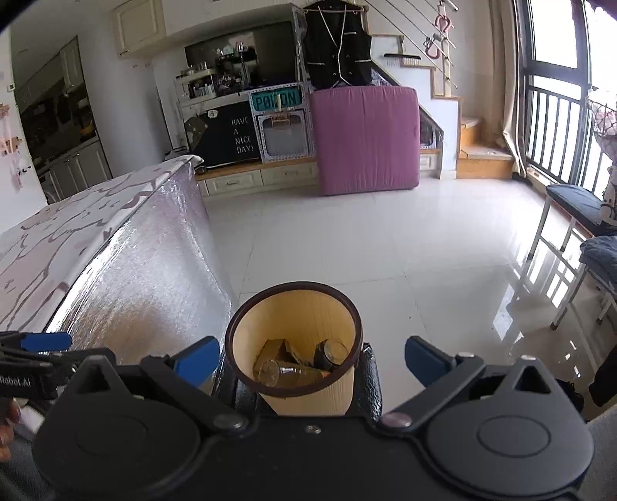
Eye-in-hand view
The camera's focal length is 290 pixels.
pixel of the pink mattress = (364, 139)
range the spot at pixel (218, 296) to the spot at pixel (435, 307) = 881 millimeters
